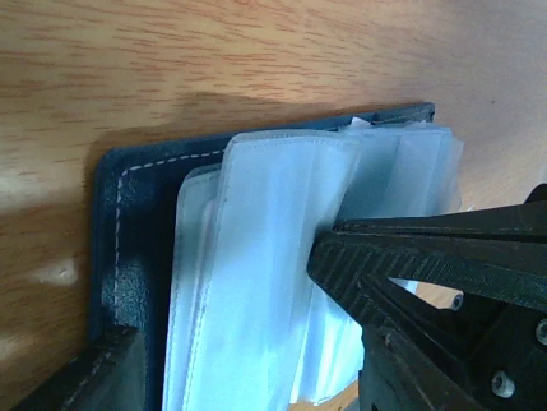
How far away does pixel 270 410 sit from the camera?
0.526ft

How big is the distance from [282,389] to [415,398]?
0.098m

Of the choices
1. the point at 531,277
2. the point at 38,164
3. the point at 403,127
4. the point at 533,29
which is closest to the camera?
the point at 38,164

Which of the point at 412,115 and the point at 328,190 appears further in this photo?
the point at 412,115

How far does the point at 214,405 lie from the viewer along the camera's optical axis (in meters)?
0.128

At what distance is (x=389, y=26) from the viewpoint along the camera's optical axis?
0.155 metres

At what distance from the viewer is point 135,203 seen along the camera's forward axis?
0.092m

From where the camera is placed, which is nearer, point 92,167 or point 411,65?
point 92,167

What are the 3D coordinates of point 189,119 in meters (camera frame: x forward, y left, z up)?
(0.099, 0.017, 0.017)

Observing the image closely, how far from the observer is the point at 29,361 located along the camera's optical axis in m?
0.088

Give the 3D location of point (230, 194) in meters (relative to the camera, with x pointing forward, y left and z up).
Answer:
(0.105, 0.009, 0.002)

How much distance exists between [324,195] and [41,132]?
0.082 m

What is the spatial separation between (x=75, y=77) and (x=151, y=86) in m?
0.015

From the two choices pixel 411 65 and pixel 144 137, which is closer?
pixel 144 137

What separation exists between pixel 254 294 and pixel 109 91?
2.59 inches

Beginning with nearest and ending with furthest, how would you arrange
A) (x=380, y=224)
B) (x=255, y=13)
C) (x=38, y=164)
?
(x=38, y=164) < (x=255, y=13) < (x=380, y=224)

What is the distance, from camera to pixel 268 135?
11.2cm

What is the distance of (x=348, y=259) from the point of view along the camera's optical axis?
14.1 cm

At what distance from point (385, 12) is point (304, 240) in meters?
0.073

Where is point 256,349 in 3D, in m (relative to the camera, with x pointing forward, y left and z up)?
(0.137, 0.005, -0.039)

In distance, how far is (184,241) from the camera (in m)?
0.100

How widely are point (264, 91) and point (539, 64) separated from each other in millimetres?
324

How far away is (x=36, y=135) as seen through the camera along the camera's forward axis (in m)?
0.074
